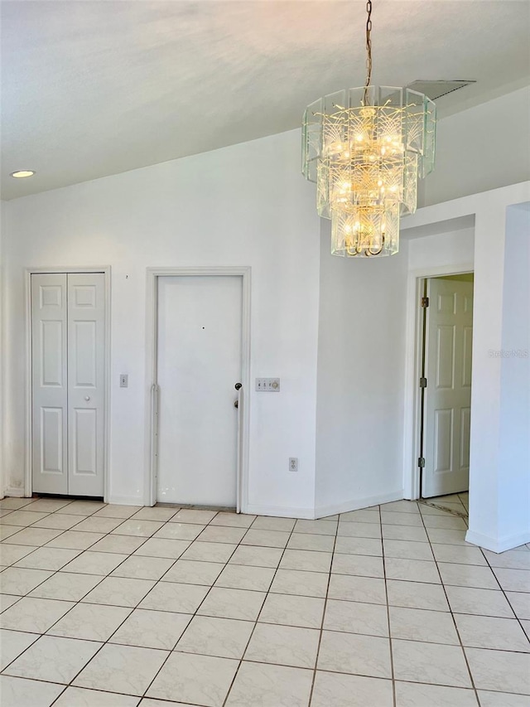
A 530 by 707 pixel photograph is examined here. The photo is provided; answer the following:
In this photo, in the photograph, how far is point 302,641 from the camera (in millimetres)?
2301

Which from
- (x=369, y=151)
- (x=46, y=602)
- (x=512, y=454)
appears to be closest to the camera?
(x=369, y=151)

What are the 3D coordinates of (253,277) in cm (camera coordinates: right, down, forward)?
(-9, -61, 399)

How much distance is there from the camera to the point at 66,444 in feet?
14.3

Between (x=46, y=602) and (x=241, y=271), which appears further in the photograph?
(x=241, y=271)

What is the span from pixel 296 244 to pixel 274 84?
4.06 ft

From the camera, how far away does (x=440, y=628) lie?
7.92 ft

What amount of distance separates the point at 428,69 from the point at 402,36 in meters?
0.50

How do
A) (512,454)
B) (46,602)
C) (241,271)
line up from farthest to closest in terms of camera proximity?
(241,271) → (512,454) → (46,602)

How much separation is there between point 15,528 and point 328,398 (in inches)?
100

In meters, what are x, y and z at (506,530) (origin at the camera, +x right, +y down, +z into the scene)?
(1.64, 1.20, 3.39)

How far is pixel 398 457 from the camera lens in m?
4.45

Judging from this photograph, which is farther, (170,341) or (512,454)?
(170,341)

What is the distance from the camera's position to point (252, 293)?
399cm

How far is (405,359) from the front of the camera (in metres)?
4.45

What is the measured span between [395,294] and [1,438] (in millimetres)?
3689

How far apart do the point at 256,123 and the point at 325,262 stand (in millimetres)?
1130

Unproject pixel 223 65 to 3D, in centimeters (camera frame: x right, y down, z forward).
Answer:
(-22, -151, 261)

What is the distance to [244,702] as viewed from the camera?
1.91 metres

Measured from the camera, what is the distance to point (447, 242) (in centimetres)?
412

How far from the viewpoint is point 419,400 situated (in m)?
4.45

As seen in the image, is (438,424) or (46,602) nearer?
(46,602)

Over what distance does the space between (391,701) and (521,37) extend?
10.9ft
